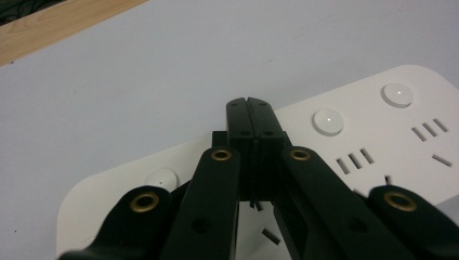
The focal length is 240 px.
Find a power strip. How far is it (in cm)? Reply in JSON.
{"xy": [379, 141], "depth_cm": 11.2}
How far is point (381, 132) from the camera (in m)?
0.114
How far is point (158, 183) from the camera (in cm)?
10.4
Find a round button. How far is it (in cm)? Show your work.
Position in the image: (328, 121)
Opposite edges: (312, 122), (343, 122)
Apparent size = 343 - 312 = 31 px
Actual size ≈ 1.6 cm
Depth = focal length · actual size / apparent size = 240 · 1.6 / 31 = 12.4 cm
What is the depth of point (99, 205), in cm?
10.1
